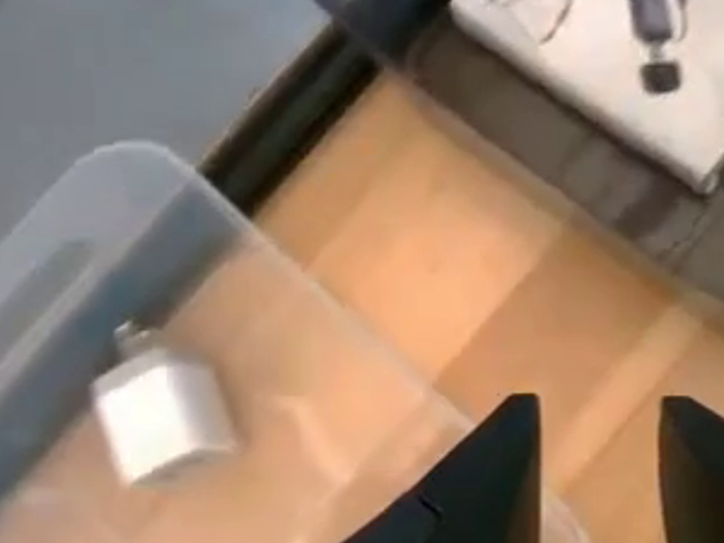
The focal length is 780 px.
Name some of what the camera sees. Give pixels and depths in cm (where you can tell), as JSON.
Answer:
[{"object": "clear bin", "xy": [44, 377]}, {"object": "small white block", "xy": [162, 416], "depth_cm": 26.9}, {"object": "boxed card", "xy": [657, 3], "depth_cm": 26.4}]

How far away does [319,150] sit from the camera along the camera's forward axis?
1.041 ft

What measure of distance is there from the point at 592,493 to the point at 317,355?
0.11 meters

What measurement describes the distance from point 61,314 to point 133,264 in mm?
28

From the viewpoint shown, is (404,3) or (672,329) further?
(404,3)

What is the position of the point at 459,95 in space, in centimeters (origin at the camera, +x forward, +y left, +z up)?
(29.7, -3.8, 6.7)

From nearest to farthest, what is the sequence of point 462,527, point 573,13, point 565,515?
1. point 462,527
2. point 565,515
3. point 573,13

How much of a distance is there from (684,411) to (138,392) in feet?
0.70

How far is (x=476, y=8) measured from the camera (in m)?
0.29

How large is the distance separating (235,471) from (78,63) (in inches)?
45.16

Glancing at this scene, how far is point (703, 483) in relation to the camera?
0.257ft

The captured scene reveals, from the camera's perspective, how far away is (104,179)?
9.91 inches

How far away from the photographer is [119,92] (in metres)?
1.27

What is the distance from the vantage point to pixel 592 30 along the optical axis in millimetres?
270

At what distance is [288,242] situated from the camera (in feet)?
1.02

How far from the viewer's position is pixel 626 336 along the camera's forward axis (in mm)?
261

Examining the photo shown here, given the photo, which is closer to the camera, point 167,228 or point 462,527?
point 462,527

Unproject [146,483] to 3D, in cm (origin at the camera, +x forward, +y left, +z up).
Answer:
(27.8, 7.1, -7.2)
